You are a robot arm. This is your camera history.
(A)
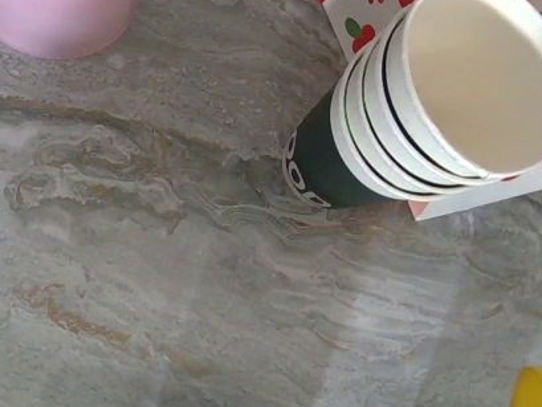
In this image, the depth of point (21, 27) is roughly 28.3cm.
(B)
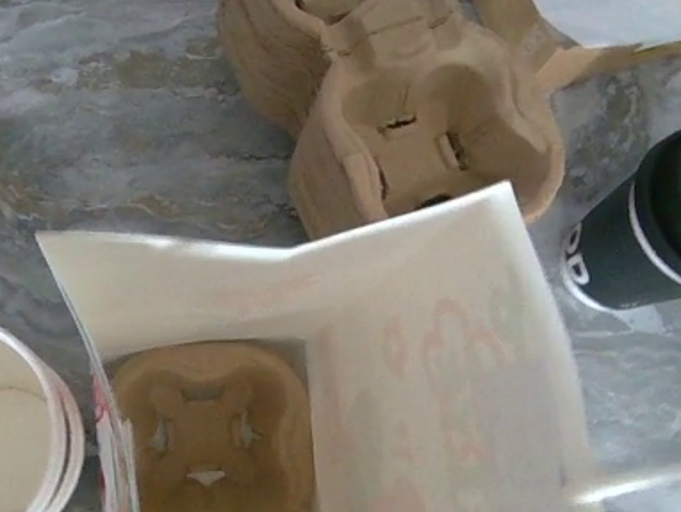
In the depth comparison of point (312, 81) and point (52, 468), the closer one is point (52, 468).
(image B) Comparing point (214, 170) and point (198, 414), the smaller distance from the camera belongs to point (198, 414).
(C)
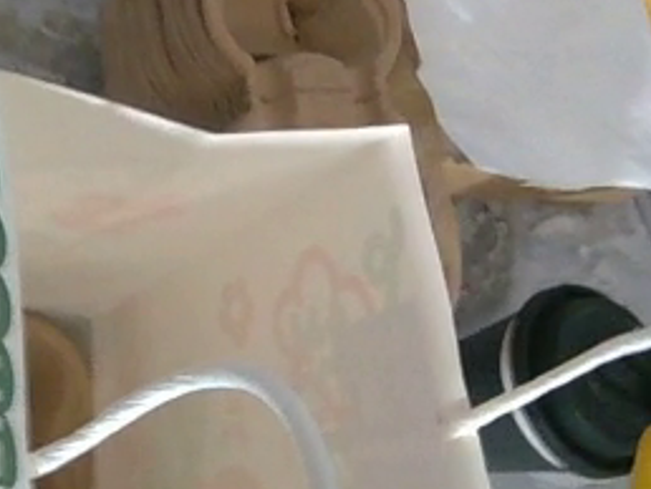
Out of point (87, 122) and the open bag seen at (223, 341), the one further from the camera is the open bag seen at (223, 341).
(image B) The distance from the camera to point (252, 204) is 44.0cm.
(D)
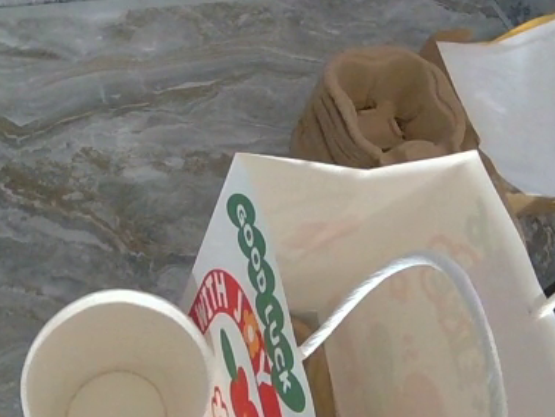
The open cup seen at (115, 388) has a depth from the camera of 36.3cm.
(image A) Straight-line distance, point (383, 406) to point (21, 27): 32.8cm.
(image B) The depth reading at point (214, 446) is 35.7cm.
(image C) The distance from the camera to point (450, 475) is 24.0cm.
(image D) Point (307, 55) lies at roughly 63.6cm from the camera.
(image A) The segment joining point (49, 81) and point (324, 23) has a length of 20.2cm.
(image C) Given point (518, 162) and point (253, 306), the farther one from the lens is point (518, 162).
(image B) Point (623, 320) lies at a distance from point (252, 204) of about 25.1cm.
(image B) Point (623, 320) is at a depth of 47.1cm.
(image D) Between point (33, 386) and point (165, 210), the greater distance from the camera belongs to point (165, 210).
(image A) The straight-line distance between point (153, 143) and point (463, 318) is 25.6cm.
